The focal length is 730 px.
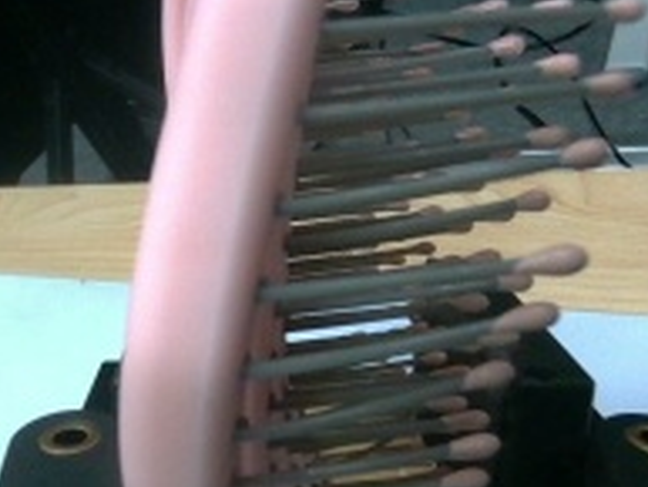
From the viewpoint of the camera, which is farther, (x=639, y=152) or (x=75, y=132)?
(x=75, y=132)

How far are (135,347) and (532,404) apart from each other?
41 millimetres

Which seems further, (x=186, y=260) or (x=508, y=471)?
(x=508, y=471)

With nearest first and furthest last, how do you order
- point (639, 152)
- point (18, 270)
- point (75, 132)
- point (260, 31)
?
point (260, 31) → point (18, 270) → point (639, 152) → point (75, 132)

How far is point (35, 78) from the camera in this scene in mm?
1391

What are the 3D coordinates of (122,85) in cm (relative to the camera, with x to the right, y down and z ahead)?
(-39.9, -31.1, 142.6)

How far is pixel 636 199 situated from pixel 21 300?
0.317 meters

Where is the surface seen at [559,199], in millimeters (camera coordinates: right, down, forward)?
(106, -19, 349)

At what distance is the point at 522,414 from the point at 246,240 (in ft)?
0.122

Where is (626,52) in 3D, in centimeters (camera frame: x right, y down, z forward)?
(50.1, -31.9, 130.1)

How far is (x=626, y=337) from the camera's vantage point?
0.268m

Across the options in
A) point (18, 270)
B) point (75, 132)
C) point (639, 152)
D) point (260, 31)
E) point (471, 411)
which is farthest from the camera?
point (75, 132)

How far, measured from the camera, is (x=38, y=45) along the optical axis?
1.326 m

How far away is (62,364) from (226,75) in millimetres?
330

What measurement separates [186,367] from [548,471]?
4.3 cm

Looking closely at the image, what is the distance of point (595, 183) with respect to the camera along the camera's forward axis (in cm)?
34.8

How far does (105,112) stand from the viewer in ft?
4.785

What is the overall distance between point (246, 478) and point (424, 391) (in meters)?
0.020

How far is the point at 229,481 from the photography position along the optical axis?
61 millimetres

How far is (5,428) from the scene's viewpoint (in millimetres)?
333

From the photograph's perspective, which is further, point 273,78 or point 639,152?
point 639,152

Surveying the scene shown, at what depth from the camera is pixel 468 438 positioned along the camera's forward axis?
0.075 meters

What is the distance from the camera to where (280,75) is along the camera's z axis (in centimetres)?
5.5
